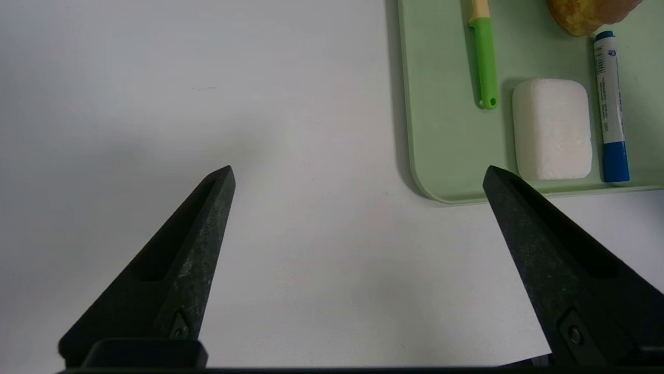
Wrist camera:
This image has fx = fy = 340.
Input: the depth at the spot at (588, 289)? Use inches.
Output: around 2.8 in
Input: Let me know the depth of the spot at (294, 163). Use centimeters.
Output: around 24.9 cm
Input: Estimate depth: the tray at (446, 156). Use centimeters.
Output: around 27.9 cm
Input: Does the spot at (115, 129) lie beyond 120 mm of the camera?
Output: yep
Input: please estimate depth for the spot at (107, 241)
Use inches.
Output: around 8.5 in
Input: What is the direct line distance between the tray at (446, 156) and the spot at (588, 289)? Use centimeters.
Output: around 21.7 cm
